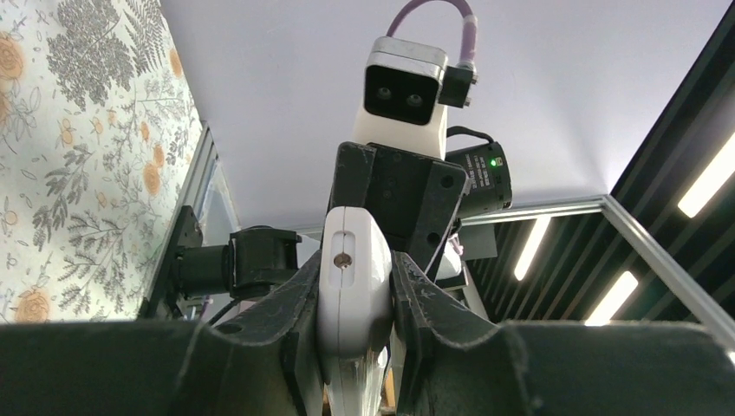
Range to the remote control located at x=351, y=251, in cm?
Roughly 10.7 centimeters.

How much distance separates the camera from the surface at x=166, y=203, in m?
It's about 0.477 meters away.

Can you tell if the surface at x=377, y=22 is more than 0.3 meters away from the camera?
Yes.

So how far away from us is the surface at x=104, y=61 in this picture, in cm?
36.3 centimeters or so.

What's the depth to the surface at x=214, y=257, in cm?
About 46.0 centimeters from the camera.

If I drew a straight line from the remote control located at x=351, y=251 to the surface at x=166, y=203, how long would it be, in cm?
The distance is about 45.0 centimeters.

